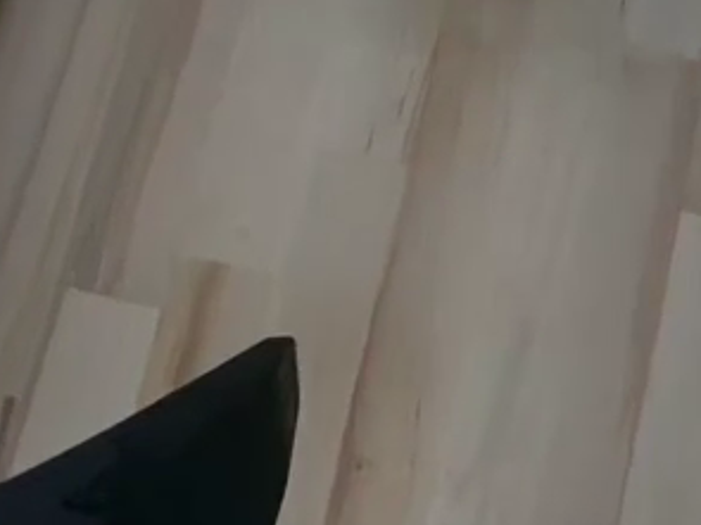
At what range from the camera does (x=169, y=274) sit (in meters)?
0.36

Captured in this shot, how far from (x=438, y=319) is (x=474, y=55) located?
13.1 cm

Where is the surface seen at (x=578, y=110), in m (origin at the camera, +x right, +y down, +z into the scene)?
(0.115, -0.076, 0.372)

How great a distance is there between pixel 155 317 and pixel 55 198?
6.9cm

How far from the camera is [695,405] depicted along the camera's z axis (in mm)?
363

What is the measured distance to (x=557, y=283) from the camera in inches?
14.42

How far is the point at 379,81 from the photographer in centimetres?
37.1

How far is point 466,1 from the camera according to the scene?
375 millimetres

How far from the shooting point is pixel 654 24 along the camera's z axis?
376 mm

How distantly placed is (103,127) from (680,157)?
27.9 cm

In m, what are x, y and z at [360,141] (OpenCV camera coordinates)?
(0.006, -0.058, 0.369)

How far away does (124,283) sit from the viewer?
363mm

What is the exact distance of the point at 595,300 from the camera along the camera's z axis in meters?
0.37

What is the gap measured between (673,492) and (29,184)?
33.4 centimetres

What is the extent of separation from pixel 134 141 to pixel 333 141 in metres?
0.09

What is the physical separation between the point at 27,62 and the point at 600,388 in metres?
0.31

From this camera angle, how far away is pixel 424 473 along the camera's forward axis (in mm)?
359

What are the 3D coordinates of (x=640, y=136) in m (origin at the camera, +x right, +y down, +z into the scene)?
(0.147, -0.064, 0.372)
